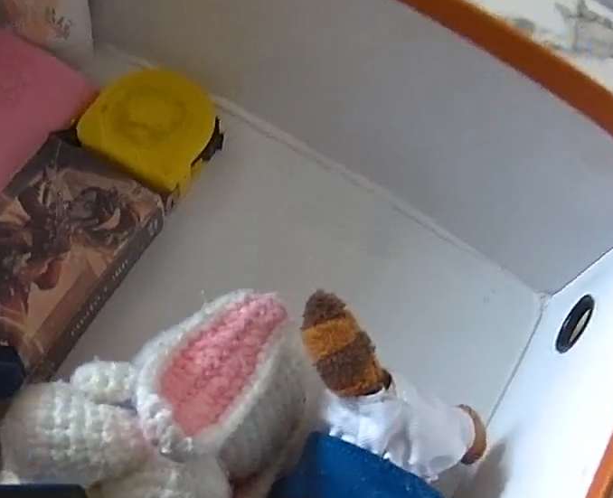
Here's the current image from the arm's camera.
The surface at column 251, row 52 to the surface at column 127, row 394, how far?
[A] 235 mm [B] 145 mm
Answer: [B] 145 mm
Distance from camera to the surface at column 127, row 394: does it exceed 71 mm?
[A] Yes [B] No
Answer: [A] Yes
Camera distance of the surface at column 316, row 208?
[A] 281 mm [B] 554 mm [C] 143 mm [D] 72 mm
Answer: [A] 281 mm
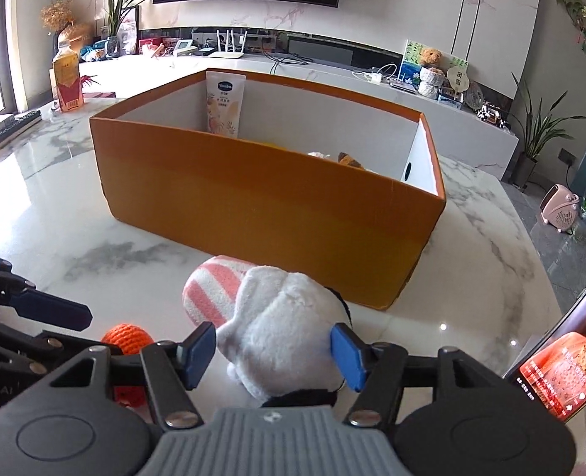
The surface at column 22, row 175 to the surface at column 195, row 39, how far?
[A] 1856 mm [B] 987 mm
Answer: [A] 1856 mm
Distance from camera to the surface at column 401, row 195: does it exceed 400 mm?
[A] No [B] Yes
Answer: [A] No
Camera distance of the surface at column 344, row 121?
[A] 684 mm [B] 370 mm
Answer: [B] 370 mm
